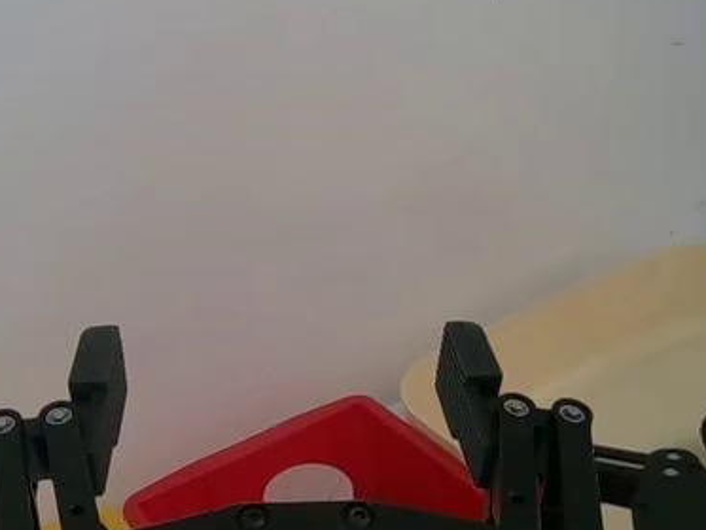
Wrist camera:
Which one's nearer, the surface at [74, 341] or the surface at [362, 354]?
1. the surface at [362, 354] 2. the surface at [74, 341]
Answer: 2. the surface at [74, 341]
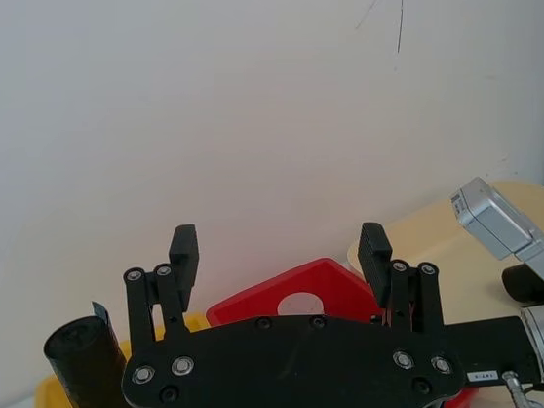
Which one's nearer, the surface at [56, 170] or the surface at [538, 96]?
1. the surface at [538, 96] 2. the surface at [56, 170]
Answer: 2. the surface at [56, 170]
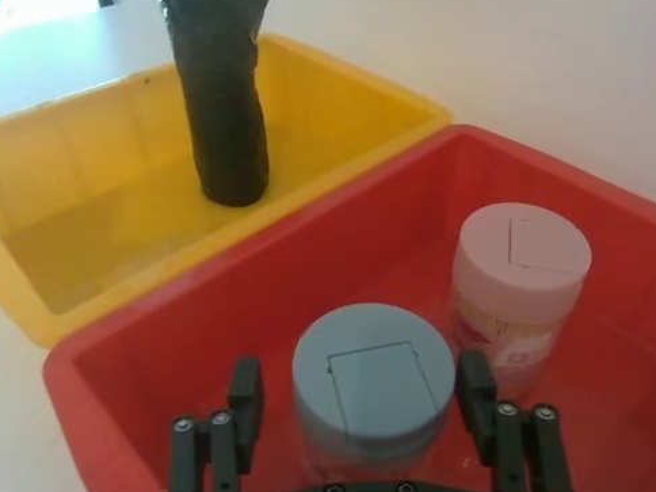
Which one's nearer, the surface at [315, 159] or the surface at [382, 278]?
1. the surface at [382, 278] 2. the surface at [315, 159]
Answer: 1. the surface at [382, 278]
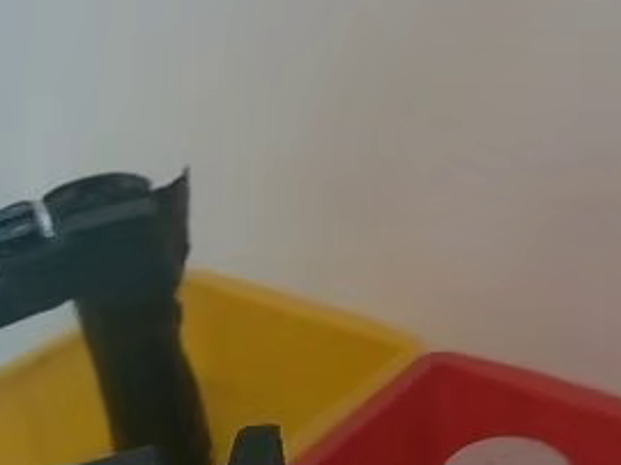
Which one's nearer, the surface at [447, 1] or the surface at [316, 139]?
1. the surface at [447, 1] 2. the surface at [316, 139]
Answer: 1. the surface at [447, 1]
